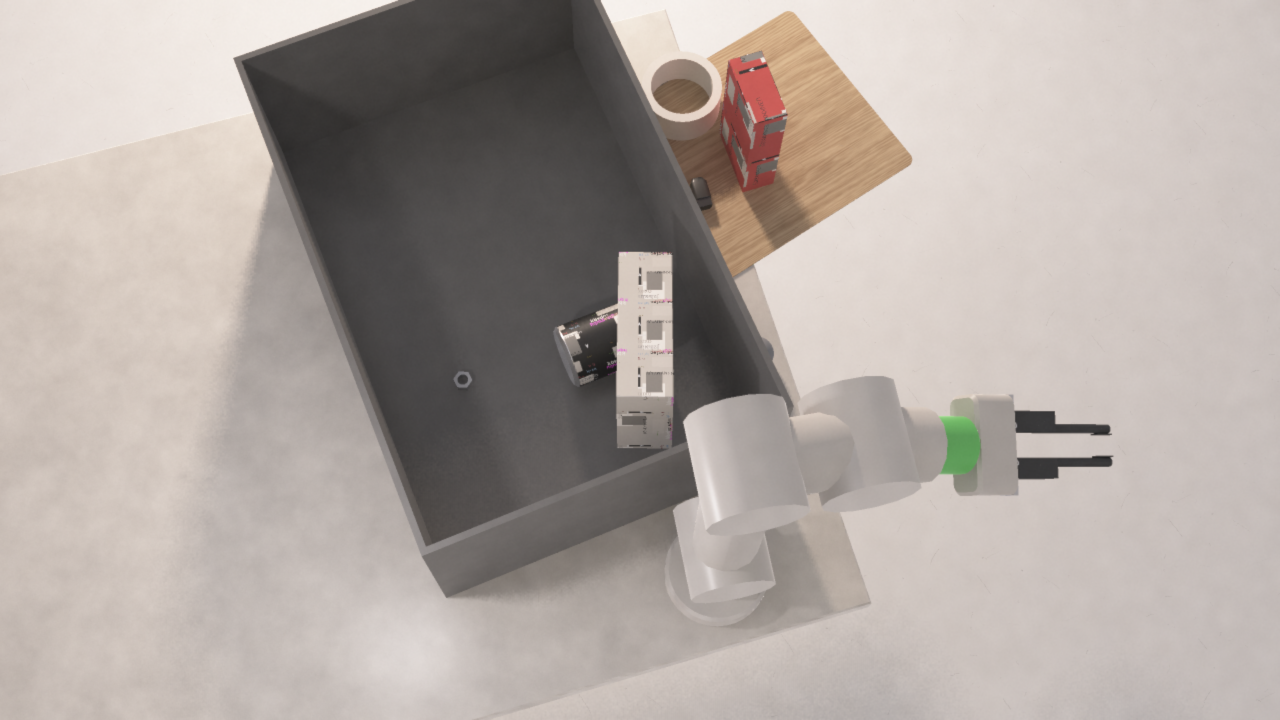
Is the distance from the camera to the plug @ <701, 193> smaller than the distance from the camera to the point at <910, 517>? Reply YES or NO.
YES

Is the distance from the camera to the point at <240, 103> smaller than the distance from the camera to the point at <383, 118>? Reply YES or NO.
NO

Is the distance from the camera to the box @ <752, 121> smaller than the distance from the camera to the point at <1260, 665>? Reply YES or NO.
YES

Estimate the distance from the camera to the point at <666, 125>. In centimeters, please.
185

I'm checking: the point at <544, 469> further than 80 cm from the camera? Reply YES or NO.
YES

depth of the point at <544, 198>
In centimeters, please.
184

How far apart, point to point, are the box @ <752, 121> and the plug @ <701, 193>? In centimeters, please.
17

